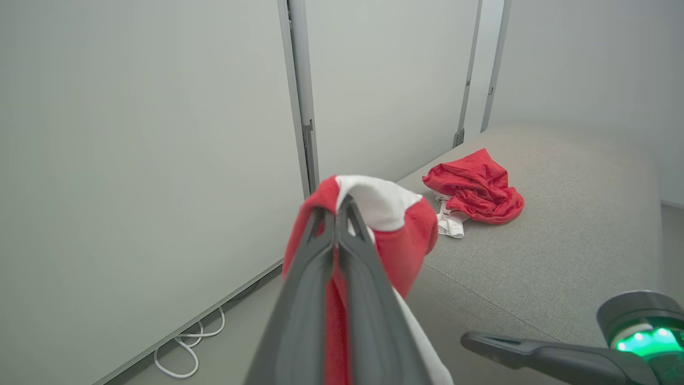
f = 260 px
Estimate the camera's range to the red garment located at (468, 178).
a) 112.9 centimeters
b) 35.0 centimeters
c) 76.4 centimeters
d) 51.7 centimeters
d
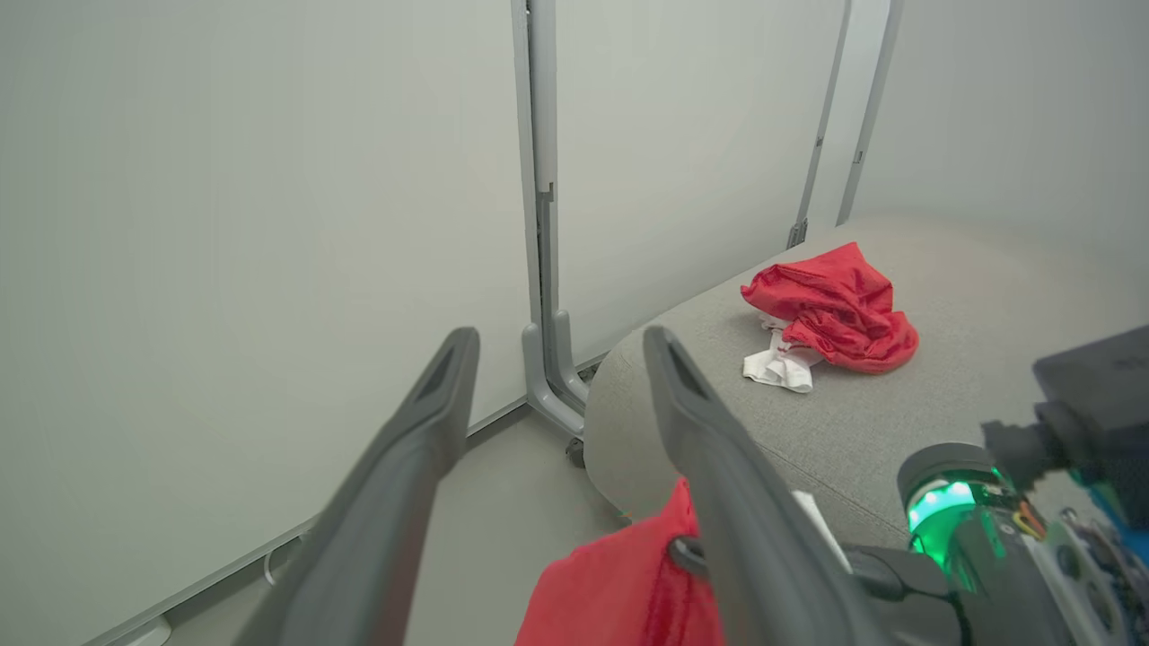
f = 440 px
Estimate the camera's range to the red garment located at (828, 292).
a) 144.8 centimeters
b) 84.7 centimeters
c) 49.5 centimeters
c
